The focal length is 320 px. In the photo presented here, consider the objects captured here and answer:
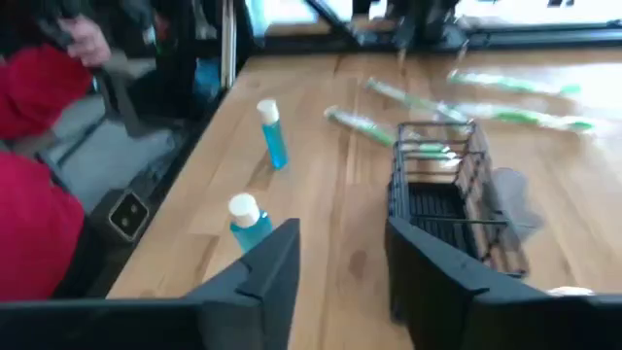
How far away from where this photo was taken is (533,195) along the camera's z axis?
0.350m

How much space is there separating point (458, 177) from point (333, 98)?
242mm

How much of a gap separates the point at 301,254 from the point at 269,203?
3.19 inches

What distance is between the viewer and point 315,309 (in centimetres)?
28.9

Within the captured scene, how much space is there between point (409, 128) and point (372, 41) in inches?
9.53

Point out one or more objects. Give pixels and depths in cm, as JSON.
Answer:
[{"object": "caddy", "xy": [458, 204], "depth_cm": 34.6}]

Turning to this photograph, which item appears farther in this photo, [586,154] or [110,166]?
[110,166]

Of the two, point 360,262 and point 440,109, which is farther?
point 440,109

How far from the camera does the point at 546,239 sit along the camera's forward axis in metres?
0.313

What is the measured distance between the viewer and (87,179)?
5.125 ft

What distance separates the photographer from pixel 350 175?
0.398 metres

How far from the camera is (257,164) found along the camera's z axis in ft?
1.406

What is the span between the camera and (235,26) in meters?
0.588

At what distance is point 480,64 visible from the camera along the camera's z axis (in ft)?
1.779

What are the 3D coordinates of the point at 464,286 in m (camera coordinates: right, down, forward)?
(0.028, 0.022, 0.061)

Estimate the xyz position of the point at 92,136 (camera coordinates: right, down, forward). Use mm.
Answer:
(-1304, -218, 1804)

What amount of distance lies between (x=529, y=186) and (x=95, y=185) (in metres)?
1.776

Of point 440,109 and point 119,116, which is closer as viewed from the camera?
point 440,109
